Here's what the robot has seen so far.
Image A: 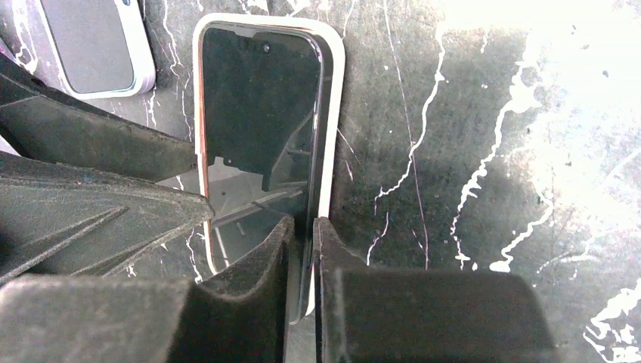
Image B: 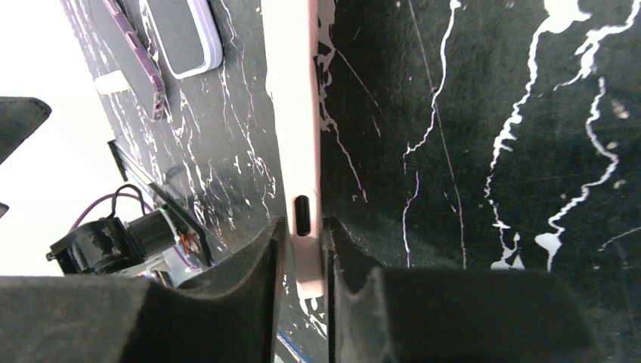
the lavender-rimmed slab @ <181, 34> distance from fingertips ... 161 mm
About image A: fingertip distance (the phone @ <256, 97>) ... 61 mm
